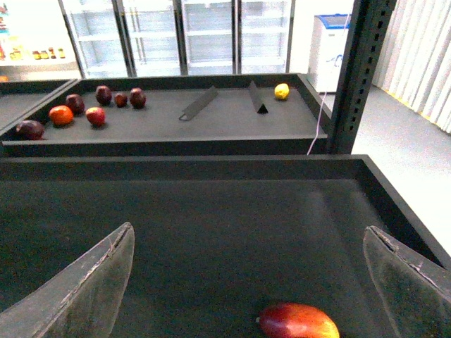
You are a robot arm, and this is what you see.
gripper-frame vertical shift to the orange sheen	Down: 35.8 cm
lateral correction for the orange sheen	Right: 10.6 cm
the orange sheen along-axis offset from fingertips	18.8 cm
